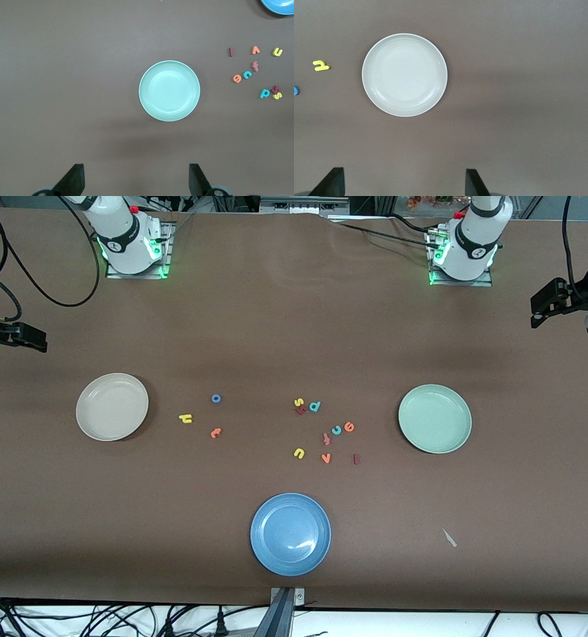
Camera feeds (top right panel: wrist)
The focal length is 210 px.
Vertical misalignment, gripper frame, to the beige plate at pixel <405, 74>: how much and which way? Measure in centimeters. Up: 7.8 cm
What's the forward offset of the beige plate at pixel <405, 74> from the fingertips along the tool axis? Measure in centimeters. 34.5 cm
How far do I need to slide sideways to line up with the beige plate at pixel <405, 74>? Measure in centimeters. Left: 2.3 cm
